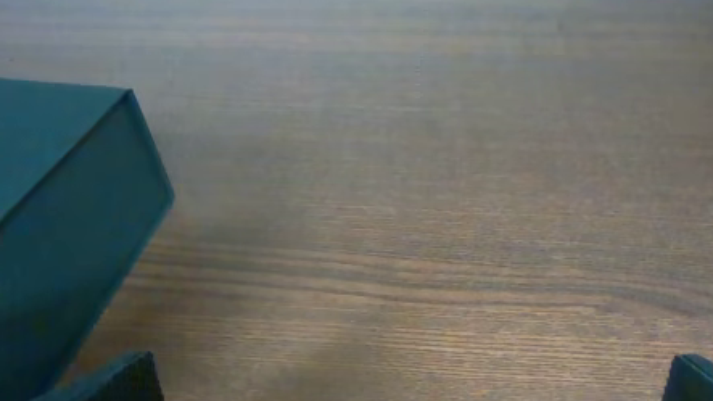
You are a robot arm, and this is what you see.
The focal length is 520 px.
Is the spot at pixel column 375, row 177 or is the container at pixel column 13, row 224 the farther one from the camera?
the spot at pixel column 375, row 177
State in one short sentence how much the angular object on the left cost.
I can't tell its price from the photo.
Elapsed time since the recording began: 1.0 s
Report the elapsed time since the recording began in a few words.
1.0 s
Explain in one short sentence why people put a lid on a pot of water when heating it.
A lid keeps the heat in so the water boils faster.
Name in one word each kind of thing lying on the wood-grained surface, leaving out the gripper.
Box
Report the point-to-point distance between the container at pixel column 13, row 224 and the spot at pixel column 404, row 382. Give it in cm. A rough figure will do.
18 cm
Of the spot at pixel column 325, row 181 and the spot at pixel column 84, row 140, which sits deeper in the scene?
the spot at pixel column 325, row 181
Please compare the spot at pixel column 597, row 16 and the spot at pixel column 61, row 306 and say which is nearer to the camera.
the spot at pixel column 61, row 306
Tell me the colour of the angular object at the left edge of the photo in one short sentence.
It is a dark teal blue.
